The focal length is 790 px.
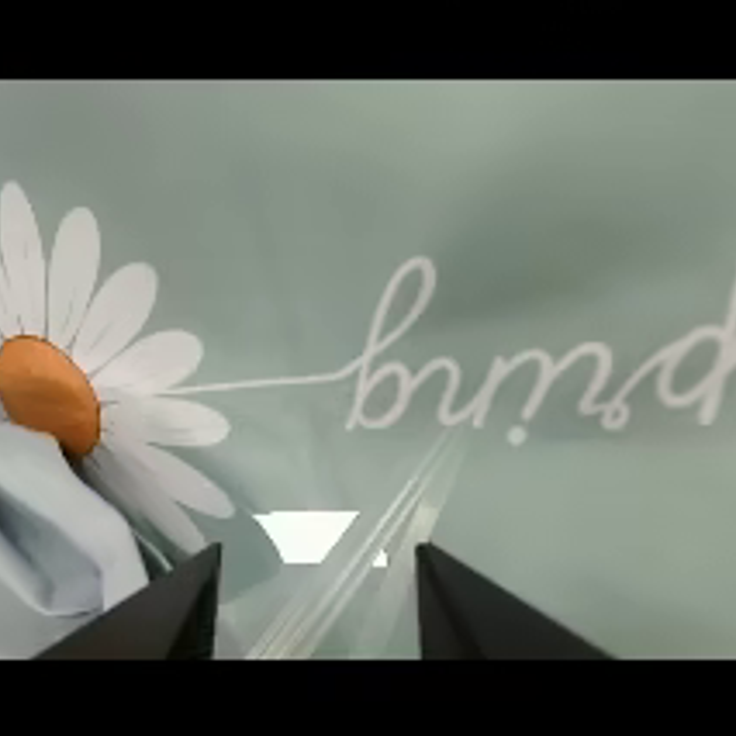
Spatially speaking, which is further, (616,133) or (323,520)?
(323,520)

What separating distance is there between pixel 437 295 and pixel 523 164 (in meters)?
0.032

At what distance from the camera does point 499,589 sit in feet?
0.538

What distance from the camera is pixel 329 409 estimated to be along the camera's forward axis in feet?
0.639

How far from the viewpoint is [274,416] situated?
20.3cm

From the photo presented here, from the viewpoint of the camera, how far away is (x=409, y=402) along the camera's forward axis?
7.28 inches

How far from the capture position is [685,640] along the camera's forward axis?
0.594 feet

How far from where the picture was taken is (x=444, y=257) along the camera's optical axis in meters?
0.167

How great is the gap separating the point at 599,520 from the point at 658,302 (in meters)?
0.052

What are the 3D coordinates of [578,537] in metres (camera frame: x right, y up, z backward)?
(0.048, -0.038, -0.181)

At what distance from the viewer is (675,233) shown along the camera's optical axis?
0.148m

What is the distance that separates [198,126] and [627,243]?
0.094 metres

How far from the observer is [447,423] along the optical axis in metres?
0.183

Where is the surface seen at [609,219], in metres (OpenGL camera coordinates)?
(0.044, 0.027, -0.151)

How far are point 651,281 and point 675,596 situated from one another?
0.238 feet

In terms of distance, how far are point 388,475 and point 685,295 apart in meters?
0.080

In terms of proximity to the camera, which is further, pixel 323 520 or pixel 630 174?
pixel 323 520

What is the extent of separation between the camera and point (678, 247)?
0.487ft

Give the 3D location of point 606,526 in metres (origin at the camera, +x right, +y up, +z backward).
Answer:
(0.052, -0.035, -0.177)

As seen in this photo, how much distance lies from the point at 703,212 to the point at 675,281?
13mm
